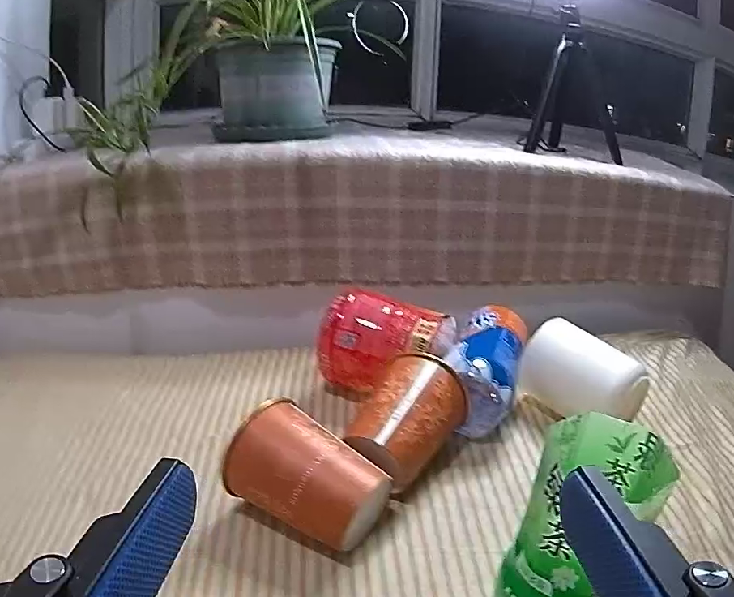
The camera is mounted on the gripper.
I'd like the distance from the camera to the spot at (174,175). Use centimeters. Just the number.
Answer: 43.3
Give me the range from the camera to the spot at (234,494). Use centimeters. Just the number.
Answer: 28.2
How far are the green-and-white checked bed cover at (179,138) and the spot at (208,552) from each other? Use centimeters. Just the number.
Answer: No green-and-white checked bed cover visible.
Locate a white cup with one point.
Answer: (582,368)
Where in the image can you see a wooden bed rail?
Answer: Not in frame.
Where in the image do you see a red cup, and how far from the camera (in centimeters)?
Answer: (364,337), 38.4 cm
